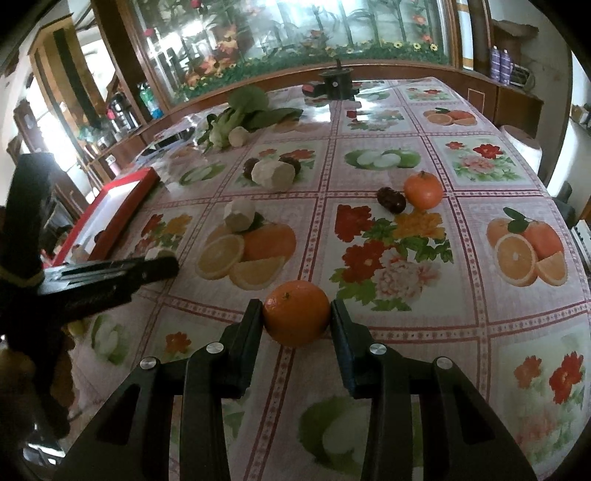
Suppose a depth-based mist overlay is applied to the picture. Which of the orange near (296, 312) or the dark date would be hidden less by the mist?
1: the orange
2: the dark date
1: the orange

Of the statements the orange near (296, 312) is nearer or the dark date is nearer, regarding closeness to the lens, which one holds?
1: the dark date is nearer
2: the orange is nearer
2: the orange is nearer

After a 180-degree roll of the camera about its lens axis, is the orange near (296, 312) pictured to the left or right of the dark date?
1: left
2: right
2: right

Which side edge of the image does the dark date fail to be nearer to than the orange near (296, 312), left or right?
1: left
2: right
1: left

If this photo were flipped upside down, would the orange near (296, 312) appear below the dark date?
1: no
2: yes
1: no

